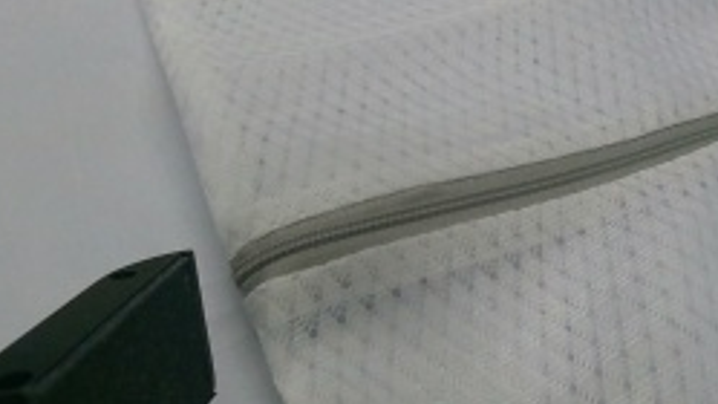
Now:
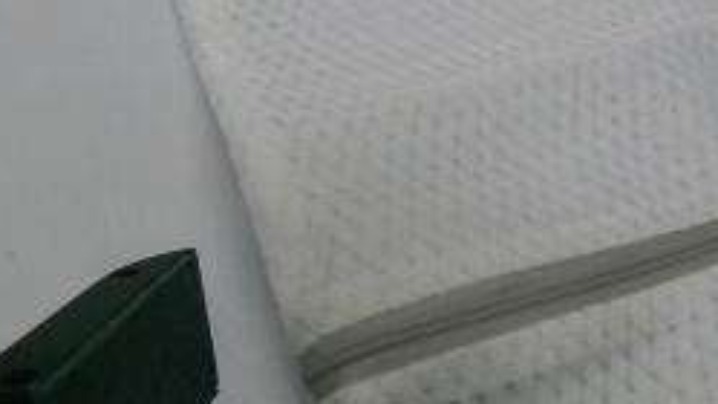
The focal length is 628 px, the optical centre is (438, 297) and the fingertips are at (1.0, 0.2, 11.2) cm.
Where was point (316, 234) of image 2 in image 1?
[247, 158]
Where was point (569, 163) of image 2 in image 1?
[490, 97]
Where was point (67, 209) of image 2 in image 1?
[34, 161]
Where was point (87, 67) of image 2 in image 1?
[55, 43]
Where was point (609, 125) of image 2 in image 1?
[530, 64]
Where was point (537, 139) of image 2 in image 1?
[461, 79]
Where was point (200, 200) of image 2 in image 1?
[152, 147]
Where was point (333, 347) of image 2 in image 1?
[258, 249]
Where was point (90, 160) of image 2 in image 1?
[55, 119]
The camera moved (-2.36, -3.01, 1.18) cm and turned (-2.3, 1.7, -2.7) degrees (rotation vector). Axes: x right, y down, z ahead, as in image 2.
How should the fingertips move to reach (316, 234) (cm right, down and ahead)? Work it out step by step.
In image 1: (247, 158)
Lens distortion: small
With the camera's turn undone = (247, 158) rotated by (2.3, -1.7, 2.7) degrees = (232, 120)
Parallax in y = 120 - 234 = -114 px
Pixels from centre = 120 - 297 = -177 px
Depth = (focal length * move down - pixels from centre * move ahead) / parallax = (628 * (-3.01) - (-177) * 1.18) / (-114) = (-1890.28 - (-208.86)) / (-114) = -1681.42 / (-114) = 14.7 cm
Right of the camera = (x - centre x) * depth / focal length = (316 - 438) * 14.7 / 628 = -2.9 cm
Down from the camera = (y - centre y) * depth / focal length = (234 - 297) * 14.7 / 628 = -1.5 cm
Offset = (right, down, depth) - fingertips = (-2.9, -1.5, 14.7) - (1.0, 0.2, 11.2) = (-3.9, -1.7, 3.5) cm
Would the fingertips close on that exact spot? no
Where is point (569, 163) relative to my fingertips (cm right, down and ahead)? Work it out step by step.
In image 1: (490, 97)
Lens distortion: small
With the camera's turn undone = (490, 97) rotated by (2.3, -1.7, 2.7) degrees = (482, 72)
Parallax in y = 72 - 163 = -91 px
Pixels from centre = 72 - 297 = -225 px
Depth = (focal length * move down - pixels from centre * move ahead) / parallax = (628 * (-3.01) - (-225) * 1.18) / (-91) = (-1890.28 - (-265.5)) / (-91) = -1624.78 / (-91) = 17.9 cm
Right of the camera = (x - centre x) * depth / focal length = (569 - 438) * 17.9 / 628 = 3.7 cm
Down from the camera = (y - centre y) * depth / focal length = (163 - 297) * 17.9 / 628 = -3.8 cm
Offset = (right, down, depth) - fingertips = (3.7, -3.8, 17.9) - (1.0, 0.2, 11.2) = (2.7, -4.0, 6.7) cm
Would the fingertips close on that exact spot? no
